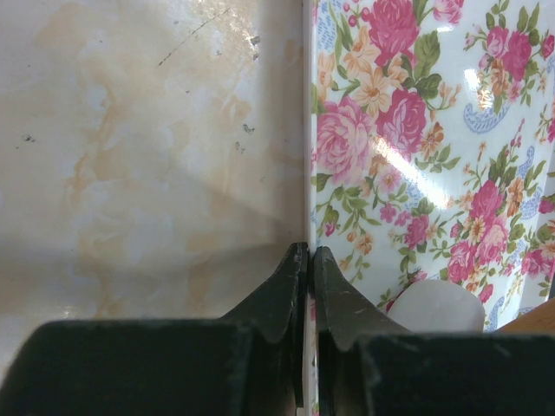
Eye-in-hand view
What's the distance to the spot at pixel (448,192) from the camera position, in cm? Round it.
Close to 19 centimetres.
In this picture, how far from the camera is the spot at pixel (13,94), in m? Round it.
Approximately 0.10 metres.
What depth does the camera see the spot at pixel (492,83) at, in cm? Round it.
Roughly 18 centimetres.
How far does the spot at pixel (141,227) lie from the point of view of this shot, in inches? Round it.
It's about 5 inches away.
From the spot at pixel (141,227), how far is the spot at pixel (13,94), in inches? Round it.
roughly 2 inches
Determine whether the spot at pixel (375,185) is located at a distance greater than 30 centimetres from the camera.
No
